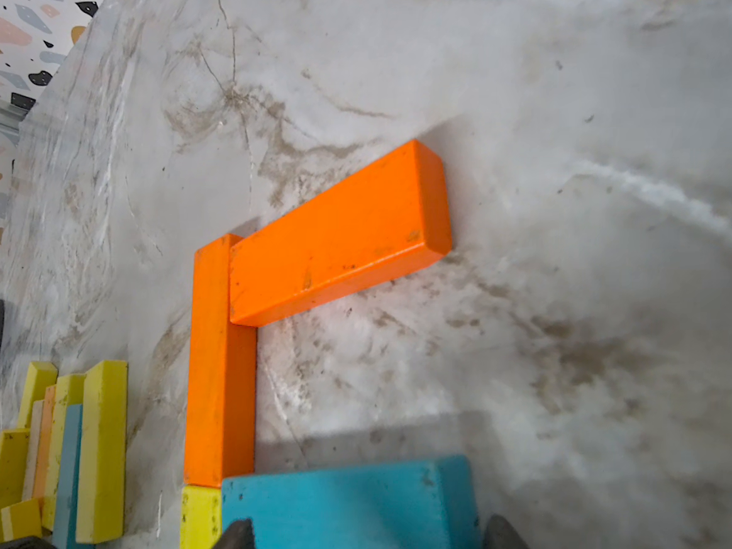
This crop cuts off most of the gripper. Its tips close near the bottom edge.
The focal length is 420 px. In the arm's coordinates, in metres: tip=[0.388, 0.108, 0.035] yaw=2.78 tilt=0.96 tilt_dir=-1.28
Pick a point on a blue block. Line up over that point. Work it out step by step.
Blue block: pixel (349, 528)
Going straight down, the gripper lands at: (386, 538)
Offset right in the picture ≈ -0.012 m
Offset up in the picture ≈ 0.000 m
Picture right, in the arm's axes = (cos(yaw), sin(yaw)) = (cos(2.78), sin(2.78)) = (-0.935, 0.354)
Picture up, in the arm's axes = (-sin(yaw), cos(yaw)) = (-0.354, -0.935)
Move = offset right * picture right + offset up * picture up = -0.012 * (-0.935, 0.354) + 0.000 * (-0.354, -0.935) = (0.011, -0.004) m
Goal = tip + move = (0.388, 0.108) + (0.011, -0.004) = (0.399, 0.104) m
Distance to move = sqrt(0.011^2 + (-0.004)^2) = 0.012 m
Lined up already (within 0.02 m)? 0.012 < 0.02, so yes
